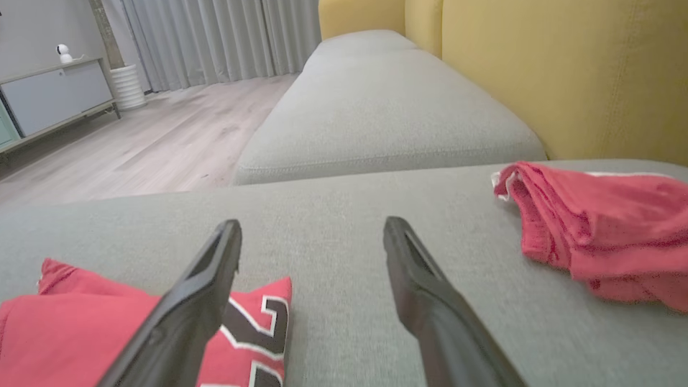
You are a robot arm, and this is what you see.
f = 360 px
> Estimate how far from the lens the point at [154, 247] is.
13.0 inches
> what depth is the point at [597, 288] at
9.1 inches
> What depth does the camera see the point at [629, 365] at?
7.8 inches
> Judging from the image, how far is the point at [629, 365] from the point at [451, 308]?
7.5 inches
